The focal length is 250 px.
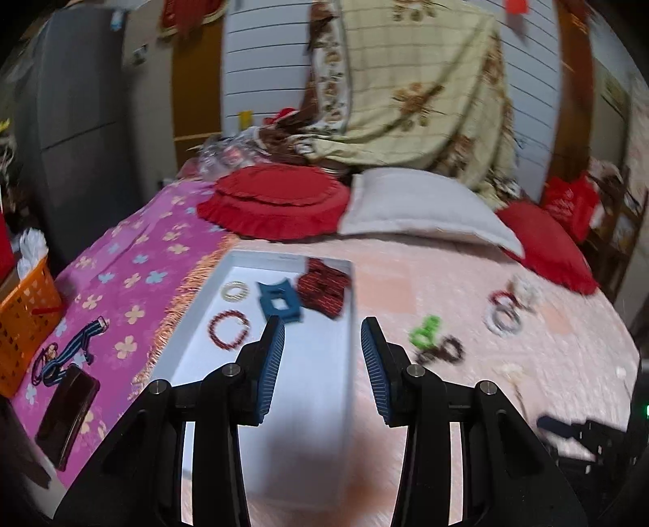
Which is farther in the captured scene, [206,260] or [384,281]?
[206,260]

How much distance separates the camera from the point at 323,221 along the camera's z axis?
48.6cm

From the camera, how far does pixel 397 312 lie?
35.2 cm

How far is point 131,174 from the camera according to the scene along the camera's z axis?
1.210 metres

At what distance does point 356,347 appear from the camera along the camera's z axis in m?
0.300

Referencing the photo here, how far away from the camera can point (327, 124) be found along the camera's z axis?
924mm

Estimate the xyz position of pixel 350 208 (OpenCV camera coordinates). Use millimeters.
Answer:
(66, -126, 544)

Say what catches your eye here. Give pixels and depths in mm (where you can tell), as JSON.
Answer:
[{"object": "purple flowered cover", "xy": [133, 276], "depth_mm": 384}, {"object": "dark phone", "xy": [67, 415]}, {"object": "white tray", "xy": [202, 307], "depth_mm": 320}, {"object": "patterned blanket", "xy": [410, 81], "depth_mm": 747}, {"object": "red bead bracelet", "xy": [228, 330]}, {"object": "orange basket", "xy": [24, 324]}]

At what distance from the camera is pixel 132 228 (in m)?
0.518

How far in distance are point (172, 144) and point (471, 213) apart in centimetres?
151.3

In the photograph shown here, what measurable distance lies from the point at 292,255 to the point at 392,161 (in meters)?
0.621

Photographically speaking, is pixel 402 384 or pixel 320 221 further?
pixel 320 221

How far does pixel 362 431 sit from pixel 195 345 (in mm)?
224

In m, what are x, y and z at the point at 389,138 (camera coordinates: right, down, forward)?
(0.274, -0.503, 0.875)

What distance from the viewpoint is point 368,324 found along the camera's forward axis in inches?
4.33

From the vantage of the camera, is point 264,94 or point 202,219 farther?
point 264,94

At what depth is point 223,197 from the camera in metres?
0.557

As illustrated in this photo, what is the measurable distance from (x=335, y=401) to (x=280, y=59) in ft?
4.270
